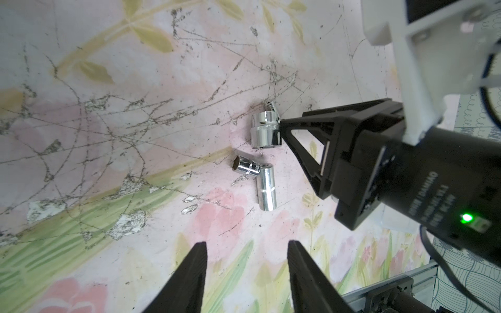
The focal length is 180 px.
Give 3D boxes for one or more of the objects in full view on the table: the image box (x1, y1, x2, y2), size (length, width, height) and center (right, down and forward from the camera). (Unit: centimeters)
1. silver metal socket: [232, 155, 261, 177], [2.7, 1.5, 1.6], [-0.5, 0.9, 18.3] cm
2. silver metal socket: [256, 164, 277, 211], [4.7, 1.7, 1.8], [1.5, 3.1, 19.6] cm

